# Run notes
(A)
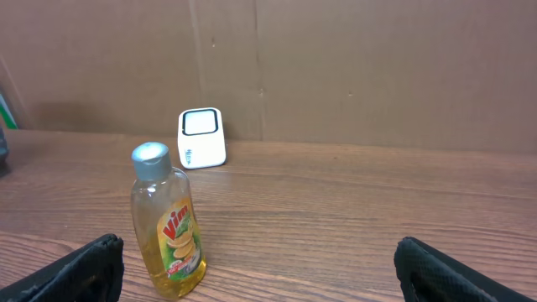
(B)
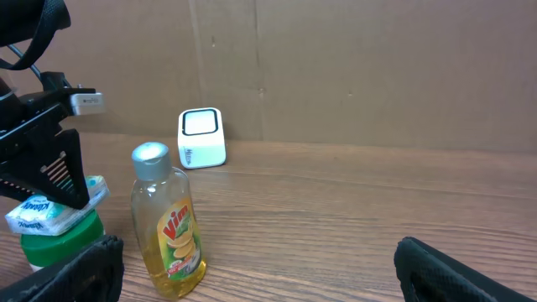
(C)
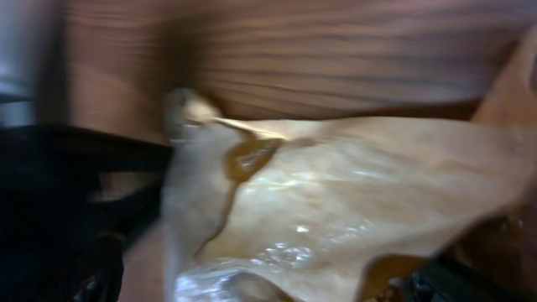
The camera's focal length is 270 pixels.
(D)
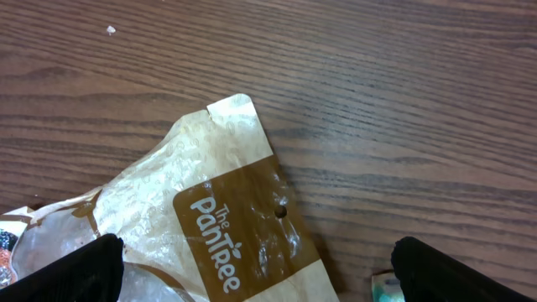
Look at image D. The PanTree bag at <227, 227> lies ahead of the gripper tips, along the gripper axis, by fifty millimetres.
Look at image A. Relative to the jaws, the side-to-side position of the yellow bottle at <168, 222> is ninety-one millimetres to the left.
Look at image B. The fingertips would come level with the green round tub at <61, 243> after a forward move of one hundred twenty-one millimetres.
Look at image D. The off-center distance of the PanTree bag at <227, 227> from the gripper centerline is twenty-two millimetres to the left.
